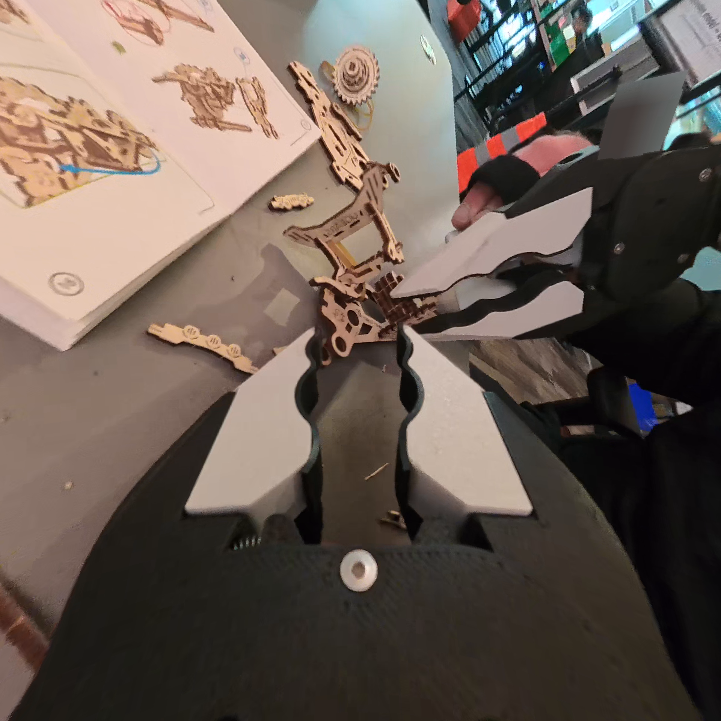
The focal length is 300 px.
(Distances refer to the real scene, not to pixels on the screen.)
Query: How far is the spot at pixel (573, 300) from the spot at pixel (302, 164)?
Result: 0.178 meters
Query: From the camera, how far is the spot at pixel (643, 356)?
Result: 0.312 meters
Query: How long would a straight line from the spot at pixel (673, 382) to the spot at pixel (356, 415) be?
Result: 0.350 meters
